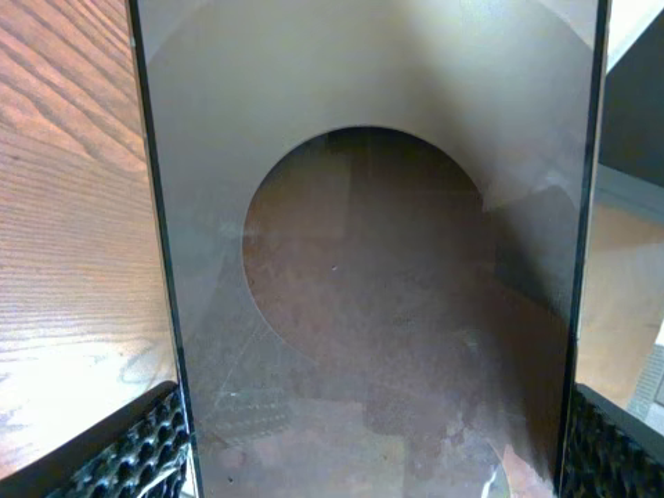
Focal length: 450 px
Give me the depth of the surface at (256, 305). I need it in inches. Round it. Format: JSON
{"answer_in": 4}
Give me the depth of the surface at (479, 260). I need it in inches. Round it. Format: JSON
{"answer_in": 3}
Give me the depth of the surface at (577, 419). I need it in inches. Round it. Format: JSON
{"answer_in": 3}
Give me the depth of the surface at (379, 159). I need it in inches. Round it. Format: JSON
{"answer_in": 3}
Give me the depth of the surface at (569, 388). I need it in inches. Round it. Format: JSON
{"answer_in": 3}
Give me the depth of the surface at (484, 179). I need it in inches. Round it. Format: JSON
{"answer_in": 3}
